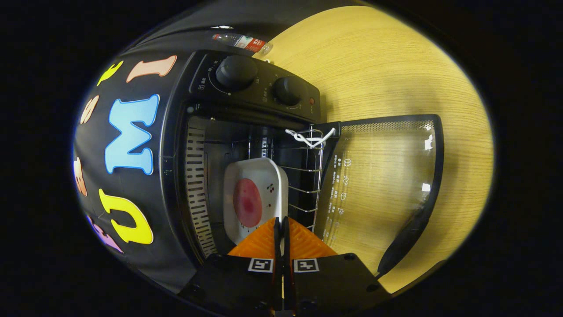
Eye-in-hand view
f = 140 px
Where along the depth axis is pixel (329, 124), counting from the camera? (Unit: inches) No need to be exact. 6 inches
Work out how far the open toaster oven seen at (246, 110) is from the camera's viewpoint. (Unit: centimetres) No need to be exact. 12 centimetres
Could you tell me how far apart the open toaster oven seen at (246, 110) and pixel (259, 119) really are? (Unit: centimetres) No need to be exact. 2 centimetres
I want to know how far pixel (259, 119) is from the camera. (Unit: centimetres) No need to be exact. 13 centimetres
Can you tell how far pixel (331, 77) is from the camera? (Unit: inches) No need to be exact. 7 inches
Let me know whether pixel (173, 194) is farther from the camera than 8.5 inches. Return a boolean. False
